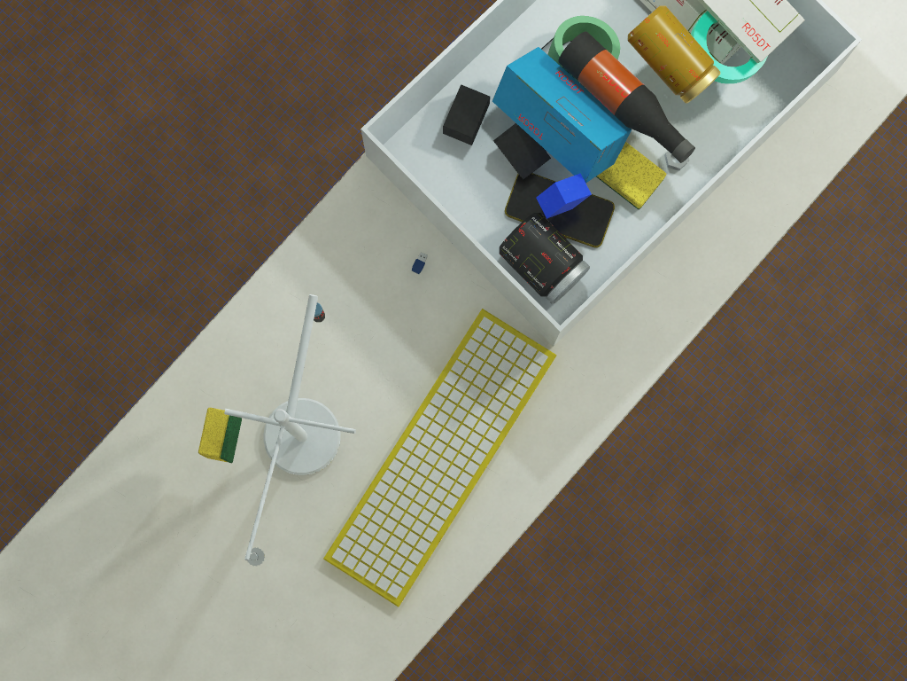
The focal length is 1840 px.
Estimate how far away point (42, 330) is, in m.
3.366
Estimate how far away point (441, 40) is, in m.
3.438
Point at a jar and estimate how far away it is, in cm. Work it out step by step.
Pixel: (673, 54)
Edge pixels: (644, 20), (704, 89)
Span in pixels = sqrt((704 - 644)^2 + (89 - 20)^2) = 91 px
Actual span: about 12.9 cm
Depth = focal length * actual span / span in pixels = 1840 * 12.9 / 91 = 260.8 cm
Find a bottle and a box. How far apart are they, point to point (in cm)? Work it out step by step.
Bottle: at (622, 93), depth: about 260.6 cm
Box: at (522, 151), depth: about 270.7 cm
Gap in the image plane: about 15.5 cm
Depth gap = 270.7 - 260.6 = 10.1 cm
Distance = sqrt(gap in the image plane^2 + depth gap^2) = sqrt(15.5^2 + 10.1^2) = 18.5 cm
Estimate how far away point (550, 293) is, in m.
2.667
